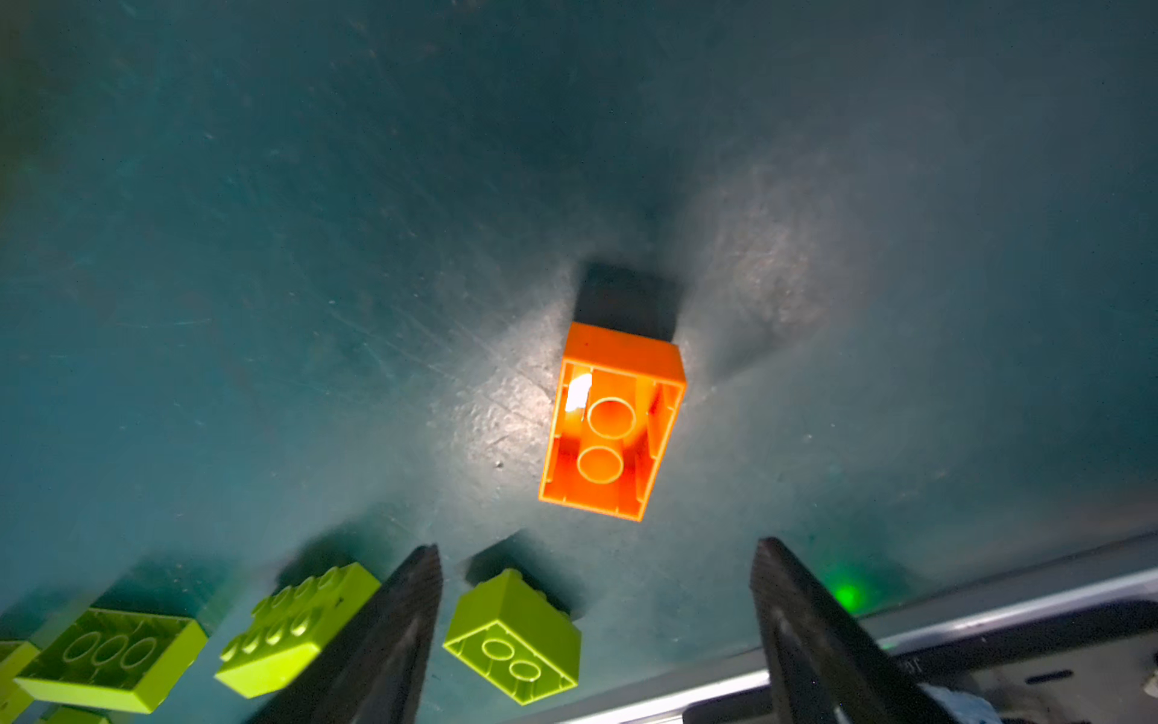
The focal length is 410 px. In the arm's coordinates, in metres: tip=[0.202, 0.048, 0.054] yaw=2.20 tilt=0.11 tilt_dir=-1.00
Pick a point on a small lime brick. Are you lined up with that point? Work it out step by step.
Small lime brick: at (516, 639)
Spot straight below the gripper: (586, 478)
Gap right in the picture ~ -0.027 m
Gap up in the picture ~ -0.087 m
Picture right, in the arm's axes = (cos(yaw), sin(yaw)) = (cos(2.20), sin(2.20)) = (-0.589, 0.808)
Picture up, in the arm's axes = (-sin(yaw), cos(yaw)) = (-0.808, -0.589)
Move = gap right * picture right + gap up * picture up = -0.027 * (-0.589, 0.808) + (-0.087) * (-0.808, -0.589) = (0.086, 0.029) m
Goal = tip + move = (0.202, 0.048) + (0.086, 0.029) = (0.288, 0.077) m
Length of the move = sqrt(0.086**2 + 0.029**2) = 0.091 m
Lined up (within 0.02 m)? 0.091 >= 0.02, so no
